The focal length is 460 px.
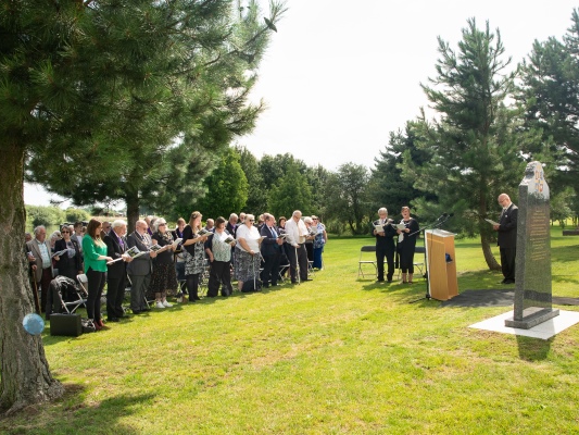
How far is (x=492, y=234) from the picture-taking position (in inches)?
482

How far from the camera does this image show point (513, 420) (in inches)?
151

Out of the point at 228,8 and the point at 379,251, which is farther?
the point at 379,251

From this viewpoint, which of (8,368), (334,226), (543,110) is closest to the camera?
(8,368)

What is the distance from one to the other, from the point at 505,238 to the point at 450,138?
3.68 metres

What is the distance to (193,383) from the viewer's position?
16.4ft

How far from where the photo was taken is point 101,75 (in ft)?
11.9

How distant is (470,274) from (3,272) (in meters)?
11.1

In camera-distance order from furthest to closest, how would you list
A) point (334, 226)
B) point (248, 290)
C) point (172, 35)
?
point (334, 226) > point (248, 290) > point (172, 35)

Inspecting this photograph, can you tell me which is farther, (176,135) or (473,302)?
(473,302)

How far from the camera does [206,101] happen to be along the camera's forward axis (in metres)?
4.19

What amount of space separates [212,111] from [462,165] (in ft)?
32.2

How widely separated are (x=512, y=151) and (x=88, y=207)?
12743mm

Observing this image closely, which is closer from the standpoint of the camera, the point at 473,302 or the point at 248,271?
the point at 473,302

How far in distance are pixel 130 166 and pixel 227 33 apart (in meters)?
1.54

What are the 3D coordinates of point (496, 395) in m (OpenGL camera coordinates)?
(1.96, -1.67, -4.30)

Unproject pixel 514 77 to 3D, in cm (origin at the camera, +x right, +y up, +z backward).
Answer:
(609, 378, -1233)

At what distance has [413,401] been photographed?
426 cm

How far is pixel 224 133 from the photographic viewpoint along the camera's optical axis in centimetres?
485

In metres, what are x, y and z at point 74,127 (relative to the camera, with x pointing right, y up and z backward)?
(-1.81, 0.75, -3.88)

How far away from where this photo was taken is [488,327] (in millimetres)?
6234

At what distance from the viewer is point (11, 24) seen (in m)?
3.70

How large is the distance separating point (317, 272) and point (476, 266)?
493 cm
